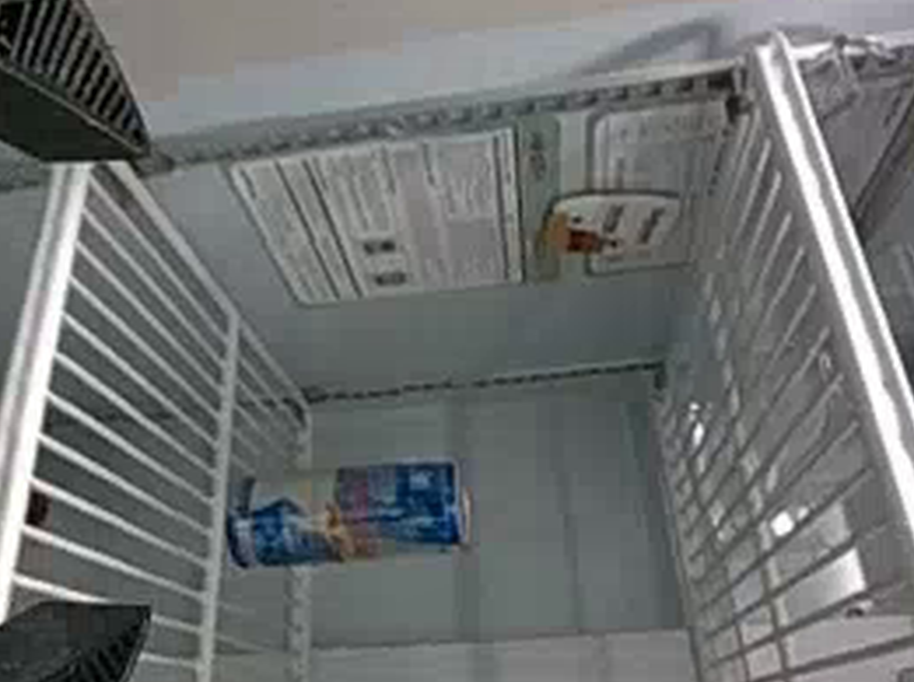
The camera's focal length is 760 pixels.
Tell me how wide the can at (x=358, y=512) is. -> 5.0 centimetres
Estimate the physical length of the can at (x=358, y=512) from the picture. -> 13.1 centimetres
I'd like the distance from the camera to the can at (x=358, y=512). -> 41.2 centimetres
